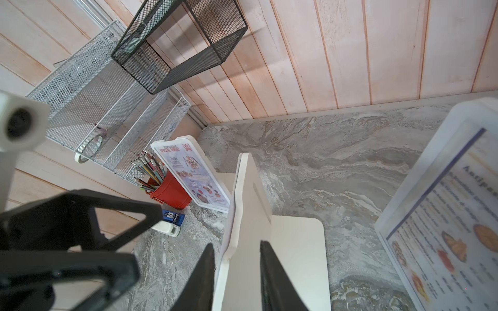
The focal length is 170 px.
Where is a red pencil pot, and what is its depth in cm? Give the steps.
Pixel: (170, 191)
Endpoints: (160, 185), (186, 207)
Size in the image = sqrt((186 - 160)^2 + (207 - 185)^2) = 34 px
Physical size: about 10.9 cm
Depth = focal length * physical size / size in the image = 170 * 10.9 / 34 = 54.5 cm
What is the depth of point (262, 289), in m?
0.08
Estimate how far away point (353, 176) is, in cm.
32.8
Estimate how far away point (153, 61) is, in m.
0.55
